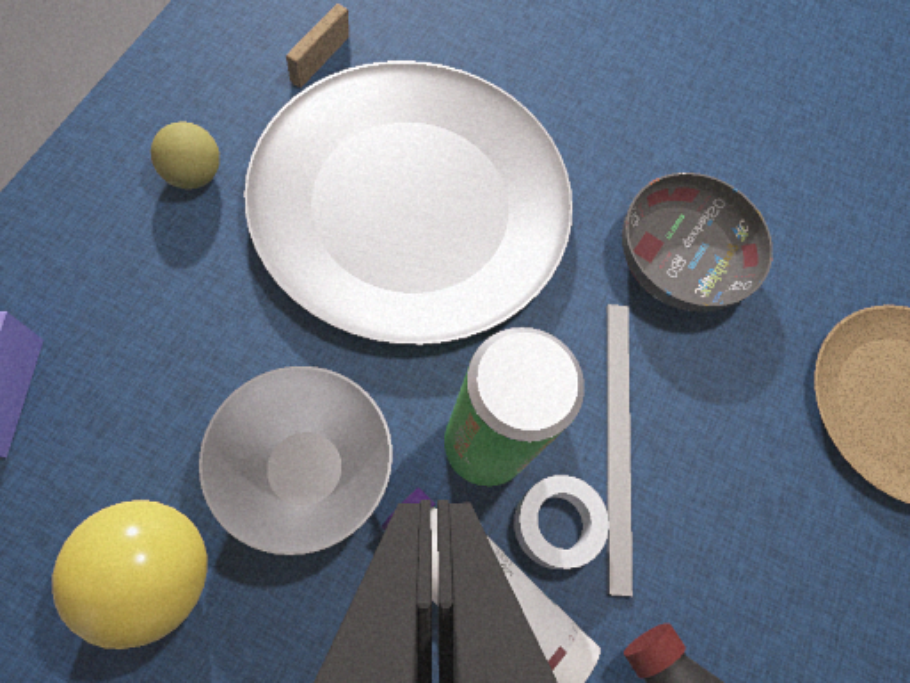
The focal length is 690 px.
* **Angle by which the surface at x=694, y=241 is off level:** 0 deg
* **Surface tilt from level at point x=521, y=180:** 17 deg
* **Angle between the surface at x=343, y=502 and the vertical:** 41 deg
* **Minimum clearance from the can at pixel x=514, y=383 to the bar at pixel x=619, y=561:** 5 cm
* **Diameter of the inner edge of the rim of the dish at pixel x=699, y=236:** 10 cm
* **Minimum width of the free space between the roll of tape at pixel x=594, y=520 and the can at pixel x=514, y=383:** 1 cm
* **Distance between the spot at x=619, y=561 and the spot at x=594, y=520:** 3 cm
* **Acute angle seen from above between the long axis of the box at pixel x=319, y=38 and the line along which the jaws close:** 57 deg
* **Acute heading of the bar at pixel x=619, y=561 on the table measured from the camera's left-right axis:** 86 deg
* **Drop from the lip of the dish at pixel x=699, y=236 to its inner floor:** 3 cm
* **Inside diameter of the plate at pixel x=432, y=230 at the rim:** 22 cm
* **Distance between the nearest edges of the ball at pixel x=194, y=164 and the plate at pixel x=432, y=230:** 2 cm
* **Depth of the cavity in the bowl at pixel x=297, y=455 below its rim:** 4 cm
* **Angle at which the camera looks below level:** 69 deg
